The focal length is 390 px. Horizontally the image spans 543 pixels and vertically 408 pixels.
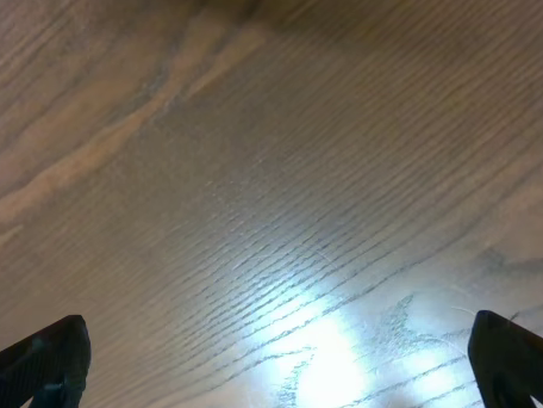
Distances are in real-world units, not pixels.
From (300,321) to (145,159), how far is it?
0.146 m

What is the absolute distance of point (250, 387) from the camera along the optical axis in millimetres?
271

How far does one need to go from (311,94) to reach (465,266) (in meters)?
0.144

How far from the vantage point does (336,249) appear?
9.70 inches

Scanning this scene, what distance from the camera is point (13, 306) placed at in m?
0.272

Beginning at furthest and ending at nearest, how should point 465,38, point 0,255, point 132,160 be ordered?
point 0,255, point 132,160, point 465,38

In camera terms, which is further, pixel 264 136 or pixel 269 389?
pixel 269 389

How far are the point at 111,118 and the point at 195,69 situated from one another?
0.062m

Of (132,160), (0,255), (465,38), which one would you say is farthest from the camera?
(0,255)

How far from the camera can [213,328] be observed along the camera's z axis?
0.865 ft

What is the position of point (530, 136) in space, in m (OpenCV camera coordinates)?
(0.152, -0.040, 0.224)

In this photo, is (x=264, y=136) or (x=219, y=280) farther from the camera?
(x=219, y=280)

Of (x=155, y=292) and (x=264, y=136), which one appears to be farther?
(x=155, y=292)

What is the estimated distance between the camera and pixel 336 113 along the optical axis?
0.754 feet

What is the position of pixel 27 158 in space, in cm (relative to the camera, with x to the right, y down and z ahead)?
(-15.7, -3.0, 25.0)

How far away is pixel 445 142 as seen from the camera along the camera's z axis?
0.228m

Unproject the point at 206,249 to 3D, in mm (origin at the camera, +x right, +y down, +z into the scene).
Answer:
(-42, 30, 253)

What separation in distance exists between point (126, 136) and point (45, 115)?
0.053m

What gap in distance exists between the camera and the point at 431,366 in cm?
25.8

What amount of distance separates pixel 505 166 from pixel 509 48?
6.7 cm

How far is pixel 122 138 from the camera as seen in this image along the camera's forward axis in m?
0.243

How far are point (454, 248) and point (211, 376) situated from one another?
0.607 feet

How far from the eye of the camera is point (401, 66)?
8.73 inches
